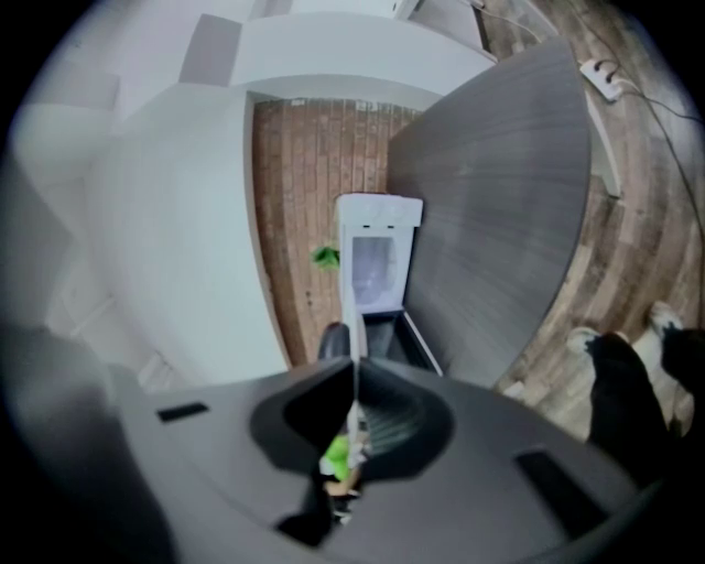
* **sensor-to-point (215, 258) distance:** 68.0 cm.
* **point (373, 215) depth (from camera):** 43.7 cm.
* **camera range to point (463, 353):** 32.2 cm.
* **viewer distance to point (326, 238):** 84.8 cm.
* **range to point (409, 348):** 49.3 cm.
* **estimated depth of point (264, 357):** 101.1 cm.
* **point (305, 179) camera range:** 70.7 cm.
